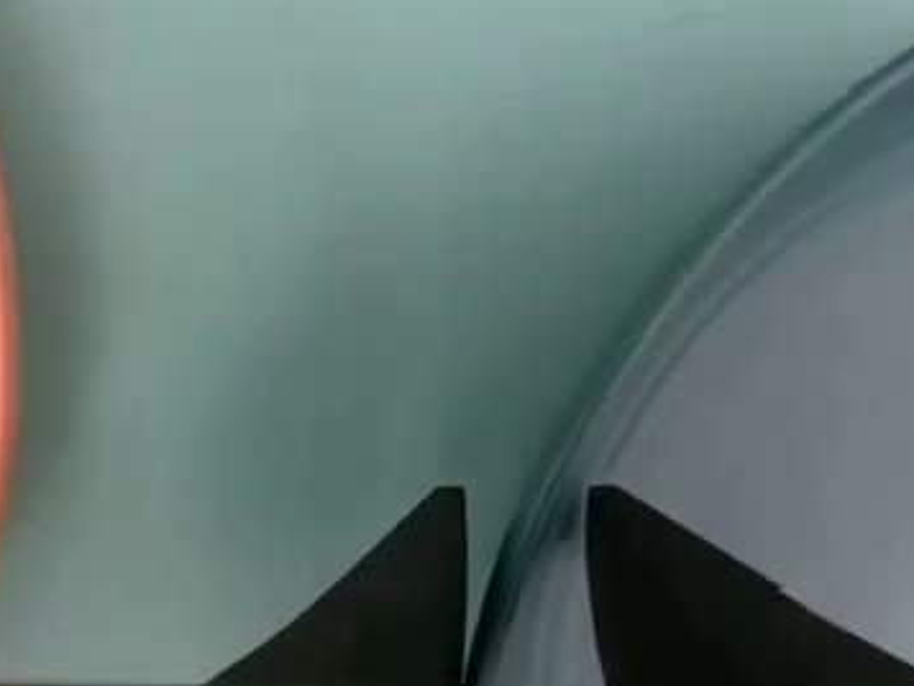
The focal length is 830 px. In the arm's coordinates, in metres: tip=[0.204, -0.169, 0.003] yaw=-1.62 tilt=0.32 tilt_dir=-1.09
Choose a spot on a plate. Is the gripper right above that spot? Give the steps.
Plate: pixel (899, 418)
Where the gripper would land: (476, 475)
Offset right in the image ≈ 0.064 m
Offset up in the image ≈ 0.008 m
Image right, in the arm's axes = (cos(yaw), sin(yaw)) = (cos(-1.62), sin(-1.62)) = (-0.049, -0.999)
Image up, in the arm's axes = (-sin(yaw), cos(yaw)) = (0.999, -0.049)
Move = offset right * image right + offset up * image up = 0.064 * (-0.049, -0.999) + 0.008 * (0.999, -0.049) = (0.005, -0.064) m
Goal = tip + move = (0.204, -0.169) + (0.005, -0.064) = (0.209, -0.233) m
Distance to move = sqrt(0.005^2 + (-0.064)^2) = 0.064 m
Lined up (within 0.02 m)? 0.064 >= 0.02, so no
